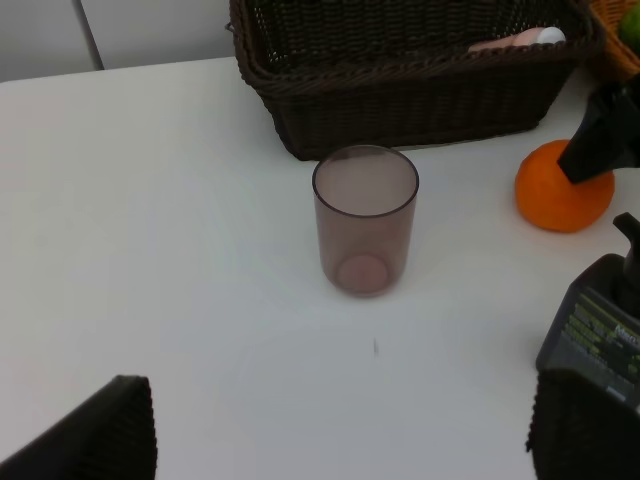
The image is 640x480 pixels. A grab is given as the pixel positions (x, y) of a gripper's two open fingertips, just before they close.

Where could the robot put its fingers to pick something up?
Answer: [[298, 207], [430, 211]]

